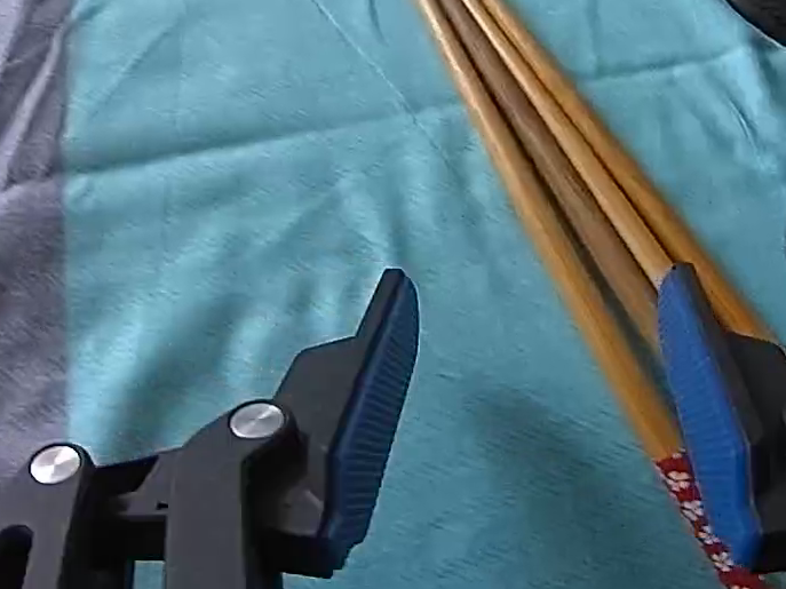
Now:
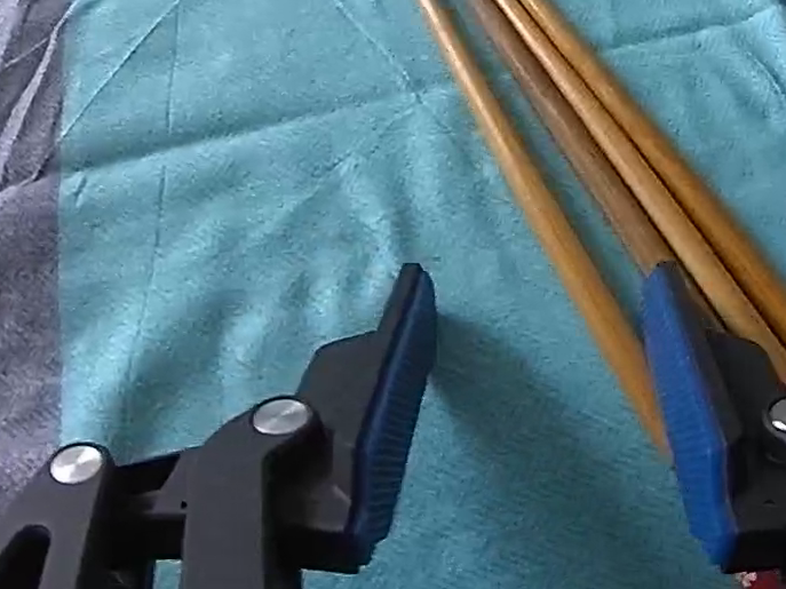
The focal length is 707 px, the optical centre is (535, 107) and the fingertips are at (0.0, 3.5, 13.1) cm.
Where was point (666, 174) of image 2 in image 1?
[638, 201]
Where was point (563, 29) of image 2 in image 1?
[544, 61]
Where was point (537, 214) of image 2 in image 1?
[527, 232]
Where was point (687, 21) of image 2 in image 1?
[663, 57]
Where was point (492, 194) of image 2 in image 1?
[482, 213]
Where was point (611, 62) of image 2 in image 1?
[590, 94]
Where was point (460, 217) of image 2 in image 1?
[453, 233]
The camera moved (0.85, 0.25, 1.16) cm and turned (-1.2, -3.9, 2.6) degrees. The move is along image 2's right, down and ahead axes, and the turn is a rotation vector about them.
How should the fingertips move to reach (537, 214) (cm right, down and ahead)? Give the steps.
Same point in image 1: (527, 232)
Lens distortion: small
Without the rotation = (527, 232) rotated by (1.2, 3.9, -2.6) degrees = (580, 216)
Disparity in x = 580 − 537 = 43 px
Pixels from centre = 580 − 535 = 45 px
Depth = (focal length × move right − pixels from centre × move ahead) ÷ disparity = (707 × 0.85 − 45 × 1.16) ÷ 43 = (600.95 − 52.2) ÷ 43 = 548.75 ÷ 43 = 12.8 cm
Right of the camera = (x − centre x) × depth ÷ focal length = (537 − 535) × 12.8 ÷ 707 = 0.0 cm
Down from the camera = (y − centre y) × depth ÷ focal length = (214 − 107) × 12.8 ÷ 707 = 1.9 cm
Offset = (right, down, depth) − fingertips = (0.0, 1.9, 12.8) − (0.0, 3.5, 13.1) = (0.0, -1.6, -0.3) cm
Would closing now pinch that exact spot? maybe
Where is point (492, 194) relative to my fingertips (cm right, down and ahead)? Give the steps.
Same point in image 1: (482, 213)
Lens distortion: small
Without the rotation = (482, 213) rotated by (1.2, 3.9, -2.6) degrees = (535, 199)
Disparity in x = 535 − 492 = 43 px
Pixels from centre = 535 − 535 = 0 px
Depth = (focal length × move right − pixels from centre × move ahead) ÷ disparity = (707 × 0.85 − 0 × 1.16) ÷ 43 = (600.95 − 0) ÷ 43 = 600.95 ÷ 43 = 14.0 cm
Right of the camera = (x − centre x) × depth ÷ focal length = (492 − 535) × 14.0 ÷ 707 = -0.9 cm
Down from the camera = (y − centre y) × depth ÷ focal length = (194 − 107) × 14.0 ÷ 707 = 1.7 cm
Offset = (right, down, depth) − fingertips = (-0.9, 1.7, 14.0) − (0.0, 3.5, 13.1) = (-0.9, -1.8, 0.9) cm
Would closing now pinch that exact spot? maybe
